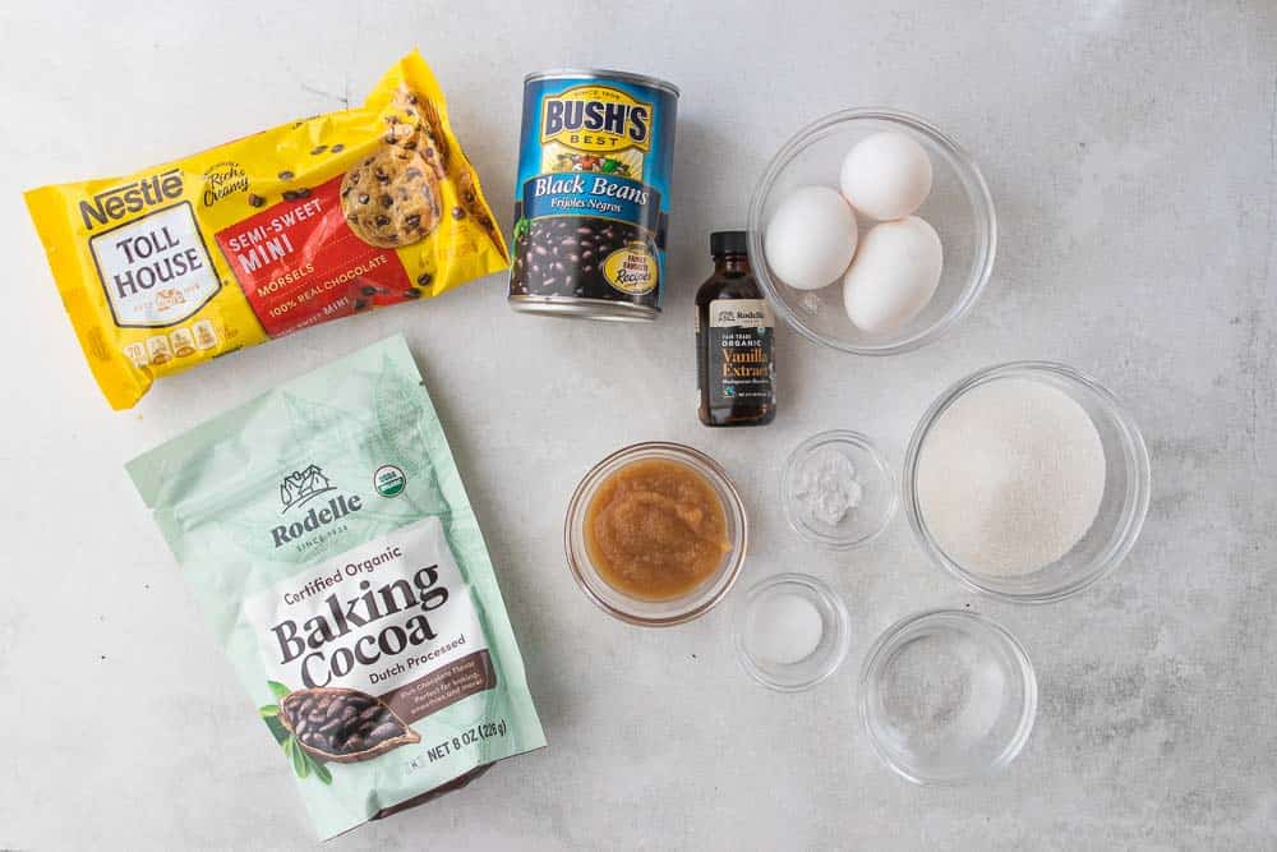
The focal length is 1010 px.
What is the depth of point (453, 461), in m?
0.507
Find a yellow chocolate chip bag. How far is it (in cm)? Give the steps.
Location: (267, 235)
Edge pixels: (64, 300), (474, 174)
Apparent span = sqrt((474 - 64)^2 + (300 - 174)^2) = 429 px
Actual span ≈ 20.8 cm
Depth = focal length * actual span / apparent span = 1010 * 20.8 / 429 = 49.0 cm
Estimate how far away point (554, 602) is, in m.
0.515
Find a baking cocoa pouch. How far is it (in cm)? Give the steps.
Location: (346, 586)
Edge pixels: (270, 395), (434, 790)
Apparent span = sqrt((434 - 270)^2 + (790 - 395)^2) = 428 px
Actual span ≈ 21.1 cm
Depth = focal length * actual span / apparent span = 1010 * 21.1 / 428 = 49.8 cm
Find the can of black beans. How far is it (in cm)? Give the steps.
Location: (591, 194)
Edge pixels: (581, 314), (602, 72)
Apparent span = sqrt((602 - 581)^2 + (314 - 72)^2) = 243 px
Actual span ≈ 11.0 cm
Depth = focal length * actual span / apparent span = 1010 * 11.0 / 243 = 45.7 cm
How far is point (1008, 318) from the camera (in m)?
0.509
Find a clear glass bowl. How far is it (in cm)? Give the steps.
Location: (940, 210)
Edge pixels: (769, 164), (981, 289)
Apparent span = sqrt((981 - 769)^2 + (289 - 164)^2) = 246 px
Actual span ≈ 12.2 cm
Depth = focal length * actual span / apparent span = 1010 * 12.2 / 246 = 50.1 cm
